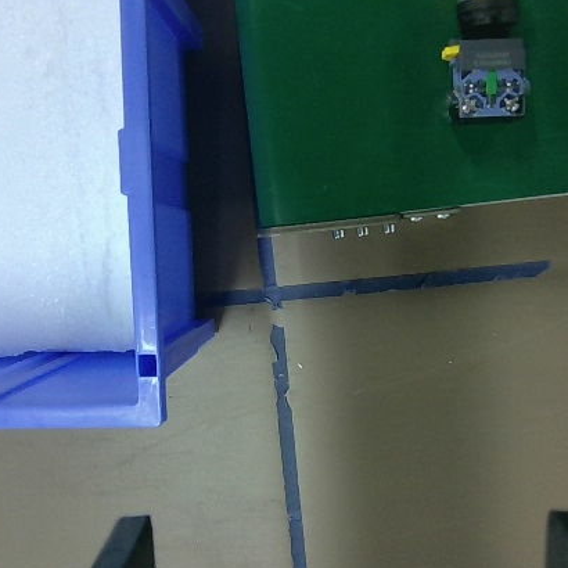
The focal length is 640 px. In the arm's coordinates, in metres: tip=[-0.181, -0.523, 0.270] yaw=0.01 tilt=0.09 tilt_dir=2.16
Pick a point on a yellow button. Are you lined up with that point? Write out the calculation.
Yellow button: at (488, 81)
Going straight down, the gripper lands at: (336, 365)
Offset right in the picture ≈ 0.082 m
Offset up in the picture ≈ 0.161 m
Picture right, in the arm's axes = (cos(yaw), sin(yaw)) = (cos(0.01), sin(0.01)) = (1.000, 0.010)
Picture up, in the arm's axes = (-sin(yaw), cos(yaw)) = (-0.010, 1.000)
Move = offset right · picture right + offset up · picture up = 0.082 · (1.000, 0.010) + 0.161 · (-0.010, 1.000) = (0.080, 0.162) m
Target = tip + move = (-0.181, -0.523) + (0.080, 0.162) = (-0.101, -0.361) m
Distance to move = √(0.080² + 0.162²) = 0.181 m
Lined up (within 0.02 m)? 0.181 ≥ 0.02, so no
